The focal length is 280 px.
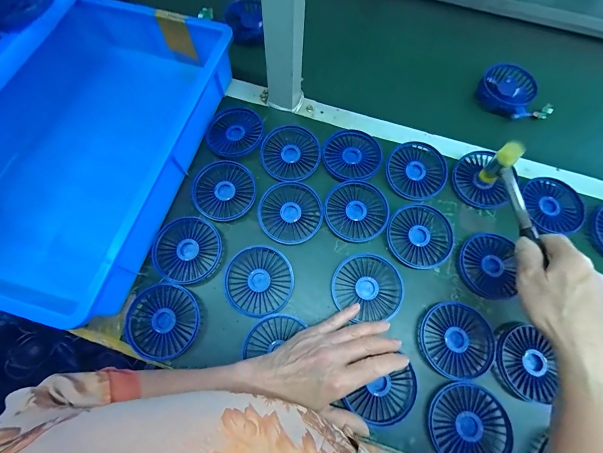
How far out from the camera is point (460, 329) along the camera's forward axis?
350 mm

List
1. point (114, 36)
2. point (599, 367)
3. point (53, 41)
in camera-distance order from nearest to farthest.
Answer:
point (599, 367) < point (53, 41) < point (114, 36)

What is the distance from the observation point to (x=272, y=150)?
42.3 centimetres

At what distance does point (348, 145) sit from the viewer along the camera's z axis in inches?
17.08

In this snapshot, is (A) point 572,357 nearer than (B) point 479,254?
Yes

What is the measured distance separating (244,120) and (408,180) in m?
0.26

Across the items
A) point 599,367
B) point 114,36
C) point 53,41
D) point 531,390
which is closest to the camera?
point 599,367

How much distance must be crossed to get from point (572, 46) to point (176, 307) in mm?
1115

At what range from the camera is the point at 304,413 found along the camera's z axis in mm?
234

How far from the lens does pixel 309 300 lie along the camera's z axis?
366 mm

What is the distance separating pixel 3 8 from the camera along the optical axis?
1.314ft

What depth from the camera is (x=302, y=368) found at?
0.29m

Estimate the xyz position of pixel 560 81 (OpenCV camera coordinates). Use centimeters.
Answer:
(73.0, -40.8, 79.8)

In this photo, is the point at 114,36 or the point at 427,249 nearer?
the point at 427,249

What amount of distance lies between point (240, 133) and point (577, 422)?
48.0 centimetres

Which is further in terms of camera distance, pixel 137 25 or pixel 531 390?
pixel 137 25

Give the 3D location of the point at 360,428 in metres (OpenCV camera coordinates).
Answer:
(0.062, 0.213, 0.300)

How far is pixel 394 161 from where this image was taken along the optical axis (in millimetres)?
415

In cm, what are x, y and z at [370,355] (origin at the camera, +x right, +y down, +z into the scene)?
(7.4, 13.8, 30.5)

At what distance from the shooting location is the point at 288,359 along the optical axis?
0.30m

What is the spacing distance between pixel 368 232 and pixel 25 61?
51.0cm

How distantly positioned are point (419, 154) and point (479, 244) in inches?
5.95

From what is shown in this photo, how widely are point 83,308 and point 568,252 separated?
48.0 centimetres
